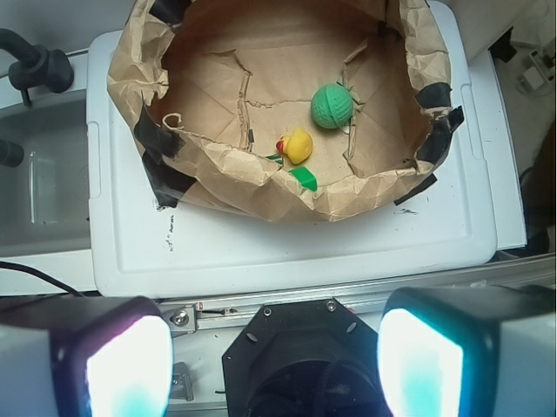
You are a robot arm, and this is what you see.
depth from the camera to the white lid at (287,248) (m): 0.287
